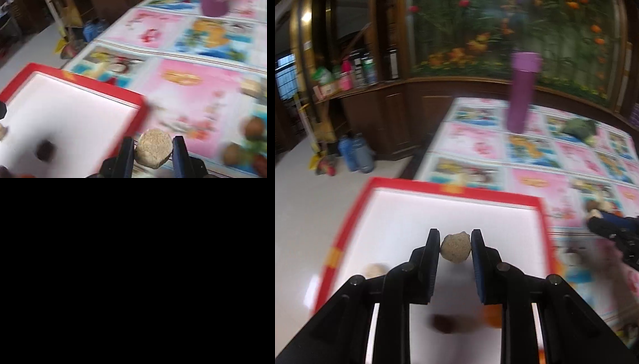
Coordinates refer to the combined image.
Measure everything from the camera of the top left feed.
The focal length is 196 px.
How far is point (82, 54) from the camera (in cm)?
35.2
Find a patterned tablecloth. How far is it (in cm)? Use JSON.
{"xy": [218, 88], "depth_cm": 23.2}
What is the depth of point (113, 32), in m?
0.387
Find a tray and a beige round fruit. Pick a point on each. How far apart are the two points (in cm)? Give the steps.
Tray: pixel (77, 83), depth ≈ 27.3 cm
Beige round fruit: pixel (154, 148), depth ≈ 11.7 cm
Offset across the image ≈ 12.0 cm
Depth offset = 27.3 - 11.7 = 15.6 cm
Total distance = sqrt(offset across the image^2 + depth offset^2) = sqrt(12.0^2 + 15.6^2) = 19.7 cm
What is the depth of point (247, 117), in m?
0.194
